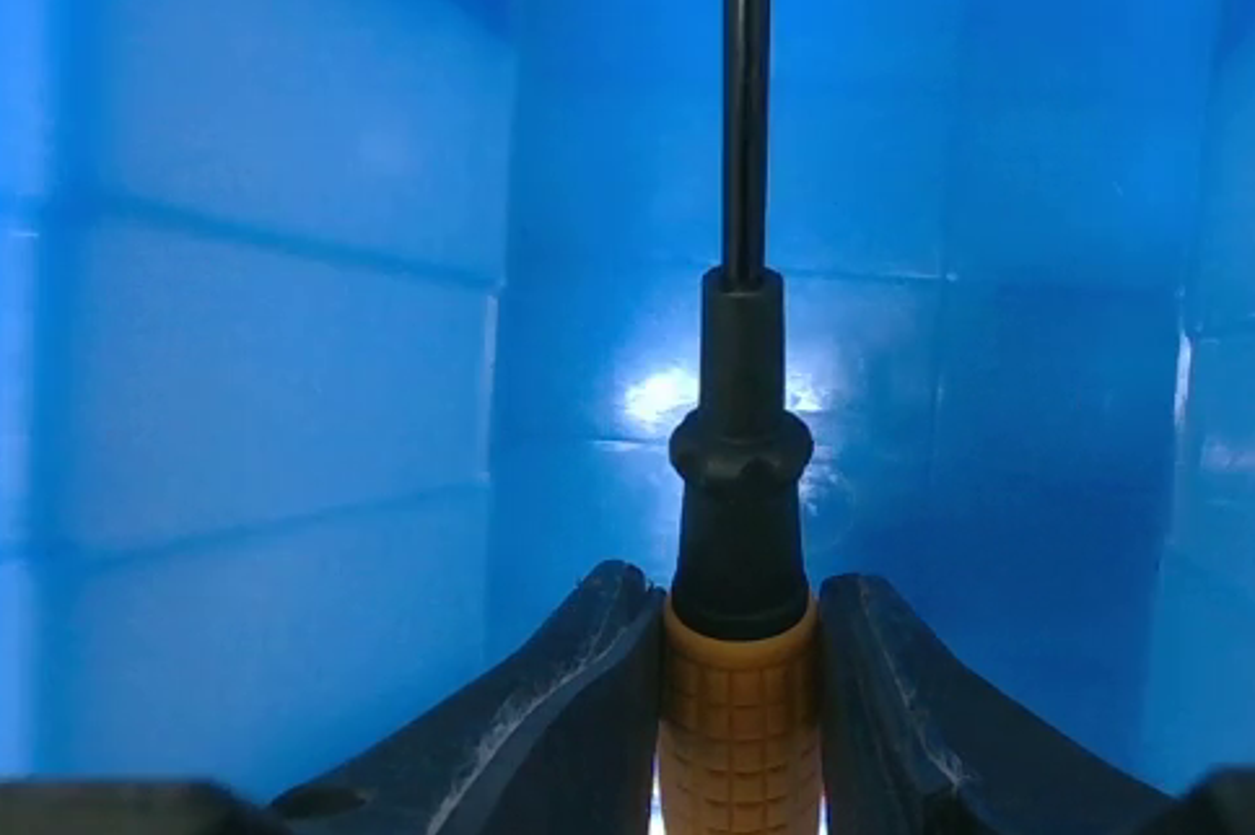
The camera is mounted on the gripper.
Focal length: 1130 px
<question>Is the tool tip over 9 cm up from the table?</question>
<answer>no</answer>
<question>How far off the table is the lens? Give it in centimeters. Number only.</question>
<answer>20.8</answer>
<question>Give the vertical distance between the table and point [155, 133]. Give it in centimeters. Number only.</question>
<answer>9.5</answer>
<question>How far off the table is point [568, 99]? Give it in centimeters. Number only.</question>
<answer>0.0</answer>
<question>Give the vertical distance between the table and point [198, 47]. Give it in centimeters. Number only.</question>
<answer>8.9</answer>
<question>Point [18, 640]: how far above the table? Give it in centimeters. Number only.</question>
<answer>11.1</answer>
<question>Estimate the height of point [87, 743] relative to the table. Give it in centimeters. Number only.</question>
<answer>10.3</answer>
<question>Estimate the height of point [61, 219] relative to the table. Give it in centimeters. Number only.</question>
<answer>10.8</answer>
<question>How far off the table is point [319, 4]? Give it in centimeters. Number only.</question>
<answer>6.6</answer>
